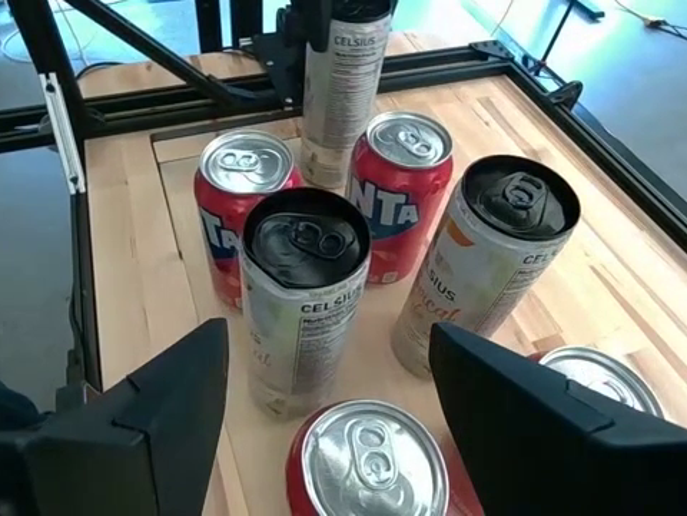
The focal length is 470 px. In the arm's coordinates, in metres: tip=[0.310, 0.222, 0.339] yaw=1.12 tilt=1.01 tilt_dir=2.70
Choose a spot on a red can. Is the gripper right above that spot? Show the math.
Red can: at (368, 457)
Going straight down, the gripper lands at: (326, 440)
Offset right in the picture ≈ 0.015 m
Offset up in the picture ≈ -0.006 m
Picture right, in the arm's axes = (cos(yaw), sin(yaw)) = (cos(1.12), sin(1.12)) = (0.436, 0.900)
Picture up, in the arm's axes = (-sin(yaw), cos(yaw)) = (-0.900, 0.436)
Move = offset right × picture right + offset up × picture up = 0.015 × (0.436, 0.900) + (-0.006) × (-0.900, 0.436) = (0.012, 0.011) m
Target = tip + move = (0.310, 0.222) + (0.012, 0.011) = (0.322, 0.233) m
Distance to move = √(0.012² + 0.011²) = 0.016 m
Lined up (within 0.02 m)? 0.016 < 0.02, so yes
